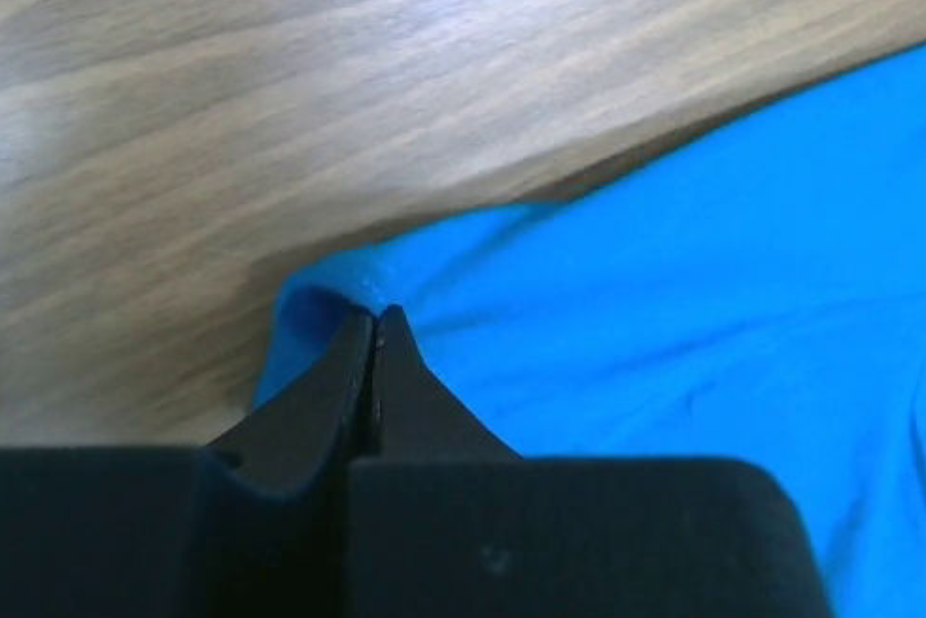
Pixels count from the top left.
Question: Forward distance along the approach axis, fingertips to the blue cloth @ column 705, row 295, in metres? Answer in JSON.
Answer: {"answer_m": 0.03}

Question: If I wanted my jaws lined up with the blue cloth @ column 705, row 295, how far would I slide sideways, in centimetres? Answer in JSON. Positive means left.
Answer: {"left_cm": -8}

